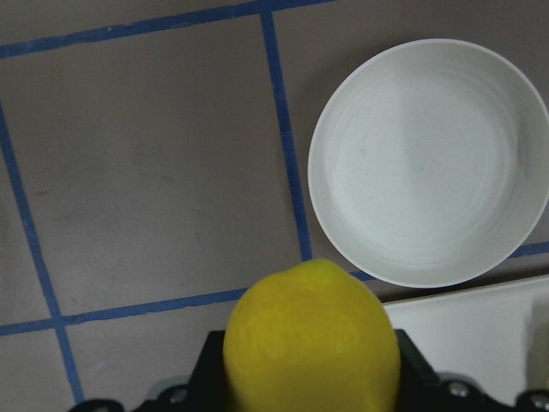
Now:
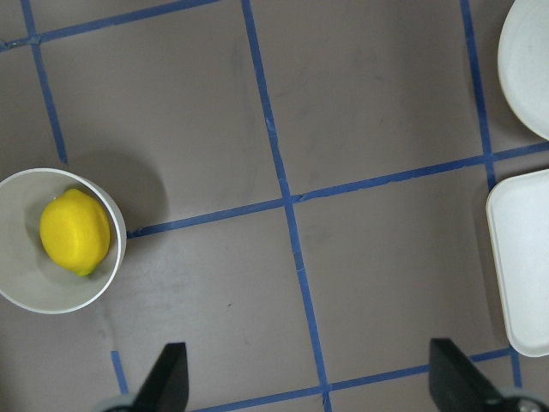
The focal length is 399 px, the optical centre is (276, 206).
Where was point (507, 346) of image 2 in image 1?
out of view
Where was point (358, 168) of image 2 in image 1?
[145, 288]
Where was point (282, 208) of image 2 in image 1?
[52, 330]
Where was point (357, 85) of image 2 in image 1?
[139, 186]
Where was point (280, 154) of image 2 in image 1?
[45, 266]
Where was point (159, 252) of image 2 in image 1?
out of view
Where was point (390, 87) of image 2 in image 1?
[183, 190]
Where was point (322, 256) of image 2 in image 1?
[105, 388]
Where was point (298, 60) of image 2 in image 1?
[62, 151]
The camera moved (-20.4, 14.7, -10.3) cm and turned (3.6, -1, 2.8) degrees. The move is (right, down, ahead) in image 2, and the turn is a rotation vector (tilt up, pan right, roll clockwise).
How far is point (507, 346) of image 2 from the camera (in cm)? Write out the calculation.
Match in image 1: out of view, so can't triangulate
Depth by eye ≈ 49.1 cm
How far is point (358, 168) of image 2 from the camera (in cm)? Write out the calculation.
Match in image 1: (145, 288)
Lens distortion: small
With the camera's turn undone = (145, 288) rotated by (-3.6, 1, -2.8) degrees = (156, 320)
Disparity in x = 156 - 358 = -202 px
Pixels from centre = 156 - 276 = -120 px
Depth = (focal length · move right - pixels from centre · move ahead) / disparity = (399 · (-20.4) - (-120) · (-10.3)) / (-202) = (-8139.6 - 1236) / (-202) = -9375.6 / (-202) = 46.4 cm
